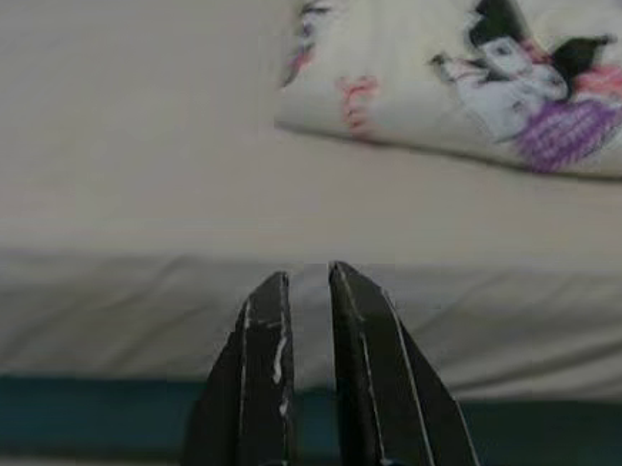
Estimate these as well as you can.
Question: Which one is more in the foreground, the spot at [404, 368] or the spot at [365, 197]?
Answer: spot at [404, 368]

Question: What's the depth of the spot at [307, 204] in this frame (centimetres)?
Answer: 59

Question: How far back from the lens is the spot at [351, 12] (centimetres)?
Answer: 68

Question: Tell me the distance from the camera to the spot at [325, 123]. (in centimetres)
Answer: 65

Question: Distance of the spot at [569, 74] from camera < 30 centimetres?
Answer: no

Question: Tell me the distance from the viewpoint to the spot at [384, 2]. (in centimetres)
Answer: 69

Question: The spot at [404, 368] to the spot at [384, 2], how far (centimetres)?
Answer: 68

